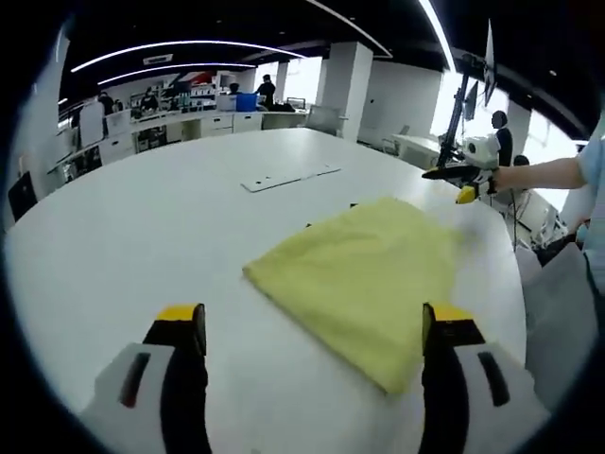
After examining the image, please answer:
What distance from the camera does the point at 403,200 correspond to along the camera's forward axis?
43.0 cm

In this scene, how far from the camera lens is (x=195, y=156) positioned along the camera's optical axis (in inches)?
20.41

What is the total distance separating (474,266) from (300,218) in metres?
0.328

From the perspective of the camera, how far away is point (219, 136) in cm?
76.0

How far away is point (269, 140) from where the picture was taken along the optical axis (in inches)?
29.62

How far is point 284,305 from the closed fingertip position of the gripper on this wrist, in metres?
0.069

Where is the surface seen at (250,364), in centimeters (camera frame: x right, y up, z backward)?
(-5.1, -11.8, -12.8)

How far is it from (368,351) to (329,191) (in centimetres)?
32.5

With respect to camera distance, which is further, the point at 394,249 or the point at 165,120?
the point at 165,120

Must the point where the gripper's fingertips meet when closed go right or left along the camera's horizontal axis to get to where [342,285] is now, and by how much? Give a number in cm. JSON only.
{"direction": "right", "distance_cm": 3.7}

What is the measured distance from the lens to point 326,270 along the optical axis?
22.5 centimetres

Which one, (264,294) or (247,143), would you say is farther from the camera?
(247,143)

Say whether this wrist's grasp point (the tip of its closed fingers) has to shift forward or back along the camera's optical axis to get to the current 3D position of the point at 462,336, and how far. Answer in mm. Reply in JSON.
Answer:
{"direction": "back", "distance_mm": 65}

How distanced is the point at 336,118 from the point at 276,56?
177.44 inches

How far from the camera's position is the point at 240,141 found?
0.703 meters

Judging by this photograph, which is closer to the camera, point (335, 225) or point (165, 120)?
point (335, 225)

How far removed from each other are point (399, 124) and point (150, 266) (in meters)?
5.167

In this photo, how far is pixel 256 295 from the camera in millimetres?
189

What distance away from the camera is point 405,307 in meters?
0.191

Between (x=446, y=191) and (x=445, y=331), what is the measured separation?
26.98 inches

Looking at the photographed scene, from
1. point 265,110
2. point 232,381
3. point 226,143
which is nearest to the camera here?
point 232,381

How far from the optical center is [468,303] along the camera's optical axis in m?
0.198

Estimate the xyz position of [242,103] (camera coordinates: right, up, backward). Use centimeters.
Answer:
(-87.2, 148.7, -208.1)

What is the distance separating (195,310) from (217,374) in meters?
0.086

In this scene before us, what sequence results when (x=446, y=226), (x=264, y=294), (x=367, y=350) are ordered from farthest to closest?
(x=446, y=226)
(x=264, y=294)
(x=367, y=350)

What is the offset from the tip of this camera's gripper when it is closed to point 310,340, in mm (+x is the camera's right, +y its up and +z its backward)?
(1, -56, -32)

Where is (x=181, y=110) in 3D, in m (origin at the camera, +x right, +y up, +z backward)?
(-3.397, 2.918, -3.778)
